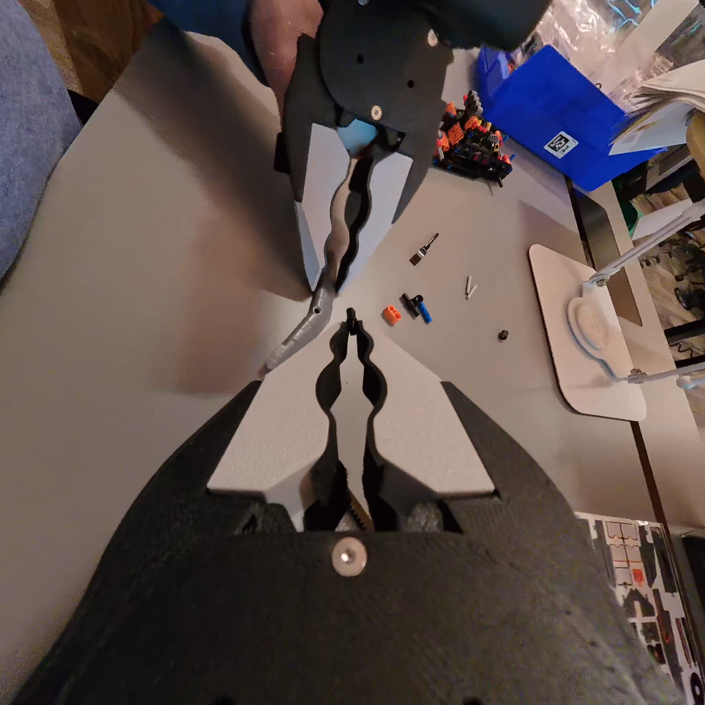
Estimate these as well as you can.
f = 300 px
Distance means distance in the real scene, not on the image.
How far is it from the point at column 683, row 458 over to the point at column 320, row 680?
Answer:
56.3 cm
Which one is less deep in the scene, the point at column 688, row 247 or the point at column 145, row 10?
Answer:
the point at column 145, row 10
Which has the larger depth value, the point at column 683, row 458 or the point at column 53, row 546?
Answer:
the point at column 683, row 458
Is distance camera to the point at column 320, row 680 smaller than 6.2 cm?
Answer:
yes
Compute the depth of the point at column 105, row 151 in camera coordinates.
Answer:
19.8 cm
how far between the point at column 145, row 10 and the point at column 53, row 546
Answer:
78.6 cm
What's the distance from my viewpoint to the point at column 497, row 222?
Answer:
38.2 cm
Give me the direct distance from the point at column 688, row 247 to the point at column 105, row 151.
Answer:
488.8 cm
